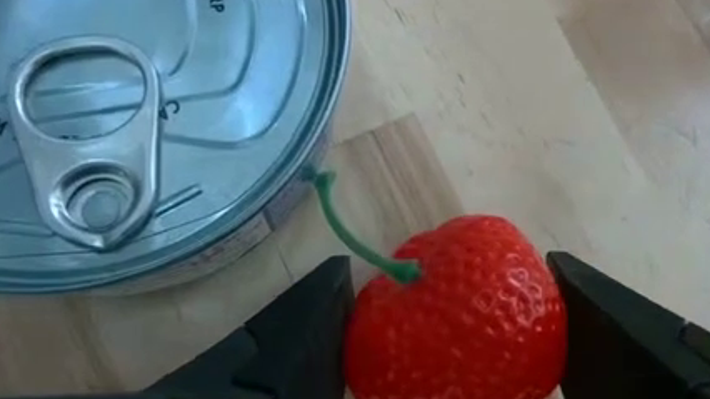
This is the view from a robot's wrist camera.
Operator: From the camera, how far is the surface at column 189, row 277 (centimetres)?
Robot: 9.8 cm
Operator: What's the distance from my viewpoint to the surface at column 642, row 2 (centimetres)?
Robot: 12.6 cm
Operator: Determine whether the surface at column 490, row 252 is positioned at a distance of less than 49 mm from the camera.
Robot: no
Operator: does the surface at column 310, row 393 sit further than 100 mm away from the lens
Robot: no
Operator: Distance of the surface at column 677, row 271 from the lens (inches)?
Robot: 4.5 in
